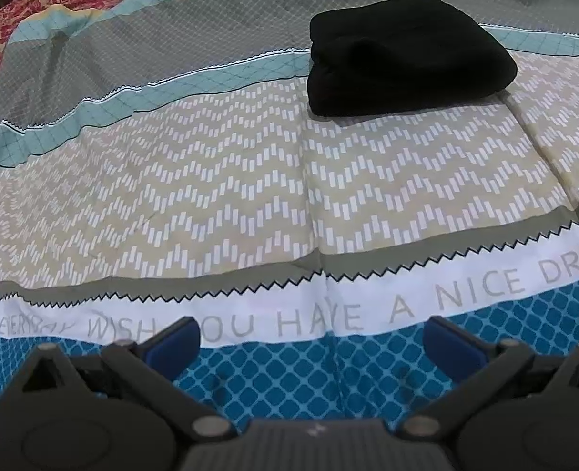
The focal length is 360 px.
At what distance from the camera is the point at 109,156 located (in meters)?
0.37

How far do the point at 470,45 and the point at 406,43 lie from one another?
0.06 metres

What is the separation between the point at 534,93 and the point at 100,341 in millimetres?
456

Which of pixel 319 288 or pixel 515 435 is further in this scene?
pixel 319 288

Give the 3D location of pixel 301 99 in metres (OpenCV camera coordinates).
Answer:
(0.011, -0.144, 0.358)

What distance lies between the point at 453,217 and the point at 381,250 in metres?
0.06

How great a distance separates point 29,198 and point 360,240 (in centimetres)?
42.6

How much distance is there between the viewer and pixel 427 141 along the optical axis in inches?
11.07

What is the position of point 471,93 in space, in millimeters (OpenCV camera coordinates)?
(173, -138, 289)

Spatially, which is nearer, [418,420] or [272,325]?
[418,420]

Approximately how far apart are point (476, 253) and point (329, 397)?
5.05 inches

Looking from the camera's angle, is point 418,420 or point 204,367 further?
point 204,367

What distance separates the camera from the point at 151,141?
36.2 cm

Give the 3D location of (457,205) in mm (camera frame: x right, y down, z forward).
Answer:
(119, -21, 232)

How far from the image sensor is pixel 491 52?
25.7cm

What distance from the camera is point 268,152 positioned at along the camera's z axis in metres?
0.31

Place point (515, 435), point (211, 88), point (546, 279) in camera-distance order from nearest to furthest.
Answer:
point (515, 435) < point (546, 279) < point (211, 88)

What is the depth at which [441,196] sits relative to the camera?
0.789 feet

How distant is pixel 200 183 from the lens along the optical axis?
1.002 ft

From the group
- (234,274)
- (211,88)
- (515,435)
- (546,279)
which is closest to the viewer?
(515,435)

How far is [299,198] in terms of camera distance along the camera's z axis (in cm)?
27.1

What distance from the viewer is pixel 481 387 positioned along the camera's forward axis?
0.07 meters
